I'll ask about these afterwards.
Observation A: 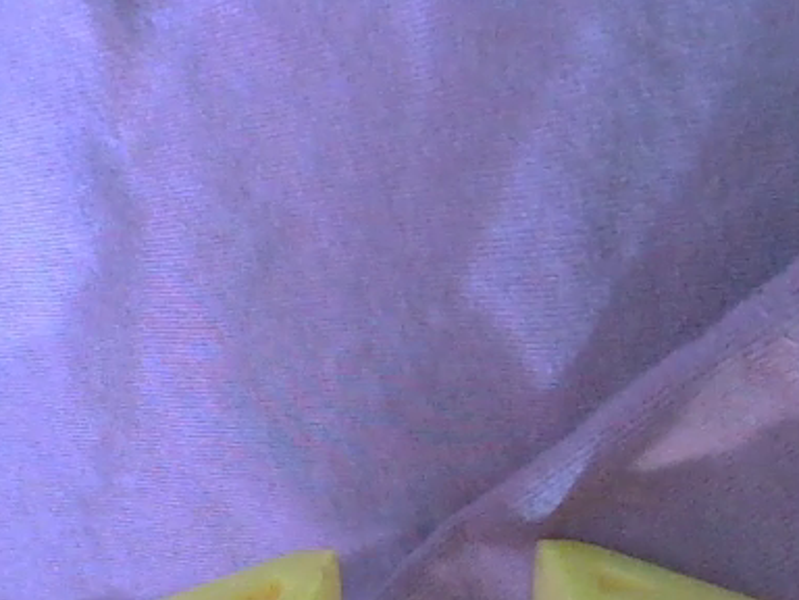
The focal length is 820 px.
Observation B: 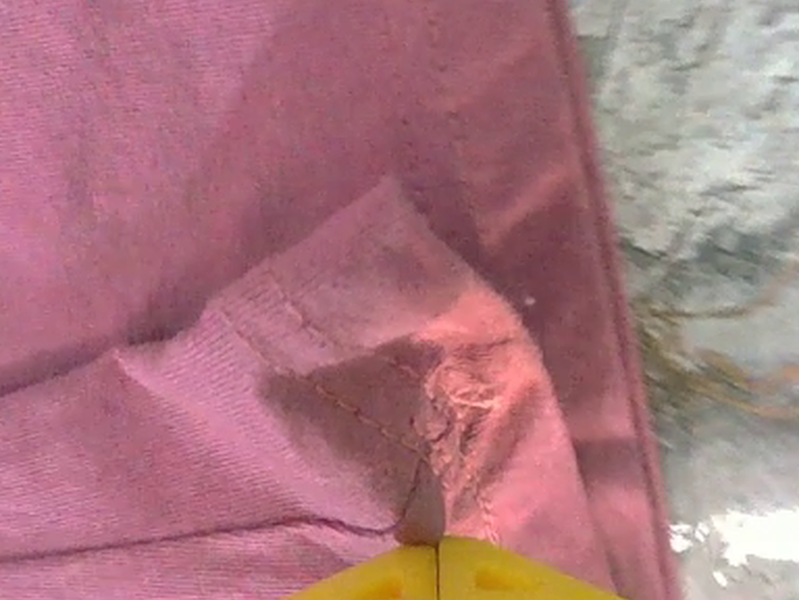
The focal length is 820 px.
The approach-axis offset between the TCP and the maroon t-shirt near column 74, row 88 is 43mm.
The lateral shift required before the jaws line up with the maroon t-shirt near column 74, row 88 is 50mm to the left.
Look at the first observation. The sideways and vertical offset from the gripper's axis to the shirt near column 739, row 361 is 30mm to the right and 29mm up.
